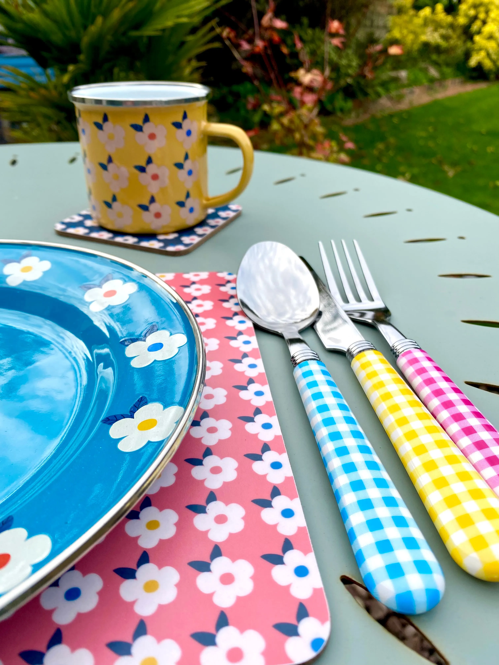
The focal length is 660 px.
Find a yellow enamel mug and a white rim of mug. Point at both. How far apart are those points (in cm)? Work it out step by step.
Yellow enamel mug: at (151, 154), depth ~ 40.1 cm
White rim of mug: at (136, 102), depth ~ 38.3 cm
Difference across the image ~ 2.6 cm
Depth difference = 40.1 - 38.3 = 1.8 cm
Distance = sqrt(difference across the image**2 + depth difference**2) = sqrt(2.6**2 + 1.8**2) = 3.2 cm
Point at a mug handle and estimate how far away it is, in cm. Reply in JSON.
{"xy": [246, 159], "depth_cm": 43.6}
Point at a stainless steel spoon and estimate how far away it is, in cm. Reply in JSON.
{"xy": [340, 439], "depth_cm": 25.9}
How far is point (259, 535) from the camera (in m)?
0.245
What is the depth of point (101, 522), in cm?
21.7
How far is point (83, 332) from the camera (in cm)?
30.8
